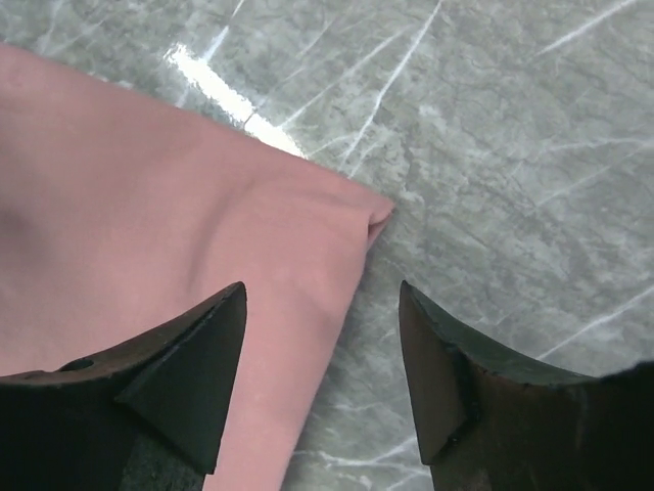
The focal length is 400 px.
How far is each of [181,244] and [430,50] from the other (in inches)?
6.92

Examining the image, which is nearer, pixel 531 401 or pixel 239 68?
pixel 531 401

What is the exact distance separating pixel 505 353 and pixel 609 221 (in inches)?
7.45

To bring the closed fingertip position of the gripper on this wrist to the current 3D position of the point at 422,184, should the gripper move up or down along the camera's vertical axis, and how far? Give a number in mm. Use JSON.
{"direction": "up", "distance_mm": 52}

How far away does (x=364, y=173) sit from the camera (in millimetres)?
231

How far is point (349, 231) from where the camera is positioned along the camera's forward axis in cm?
21.9

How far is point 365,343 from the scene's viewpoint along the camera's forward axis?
0.239 m

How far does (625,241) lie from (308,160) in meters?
0.186

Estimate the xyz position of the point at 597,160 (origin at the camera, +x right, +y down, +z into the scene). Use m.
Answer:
(0.148, -0.047, 0.224)

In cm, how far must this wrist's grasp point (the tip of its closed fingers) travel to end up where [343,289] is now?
6.4

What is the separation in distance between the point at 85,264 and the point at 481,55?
0.248 m

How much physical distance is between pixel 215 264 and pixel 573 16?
0.238m

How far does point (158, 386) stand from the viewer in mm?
77

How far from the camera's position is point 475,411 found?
0.067 m

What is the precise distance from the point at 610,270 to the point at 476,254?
77 mm

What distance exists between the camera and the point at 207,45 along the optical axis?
0.757ft

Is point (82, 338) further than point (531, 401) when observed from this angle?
Yes

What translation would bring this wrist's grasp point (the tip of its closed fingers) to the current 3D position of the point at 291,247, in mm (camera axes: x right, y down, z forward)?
(-18, -16, 68)

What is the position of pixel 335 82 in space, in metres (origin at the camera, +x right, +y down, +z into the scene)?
(0.000, -0.092, 0.228)

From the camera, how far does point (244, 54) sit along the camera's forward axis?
0.230 meters

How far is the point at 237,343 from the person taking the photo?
0.444 ft

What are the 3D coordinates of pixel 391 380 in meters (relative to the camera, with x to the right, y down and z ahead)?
(0.034, 0.082, 0.240)

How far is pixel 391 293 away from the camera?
0.774 feet

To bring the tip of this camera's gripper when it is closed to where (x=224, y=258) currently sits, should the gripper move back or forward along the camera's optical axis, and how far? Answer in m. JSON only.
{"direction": "forward", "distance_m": 0.067}
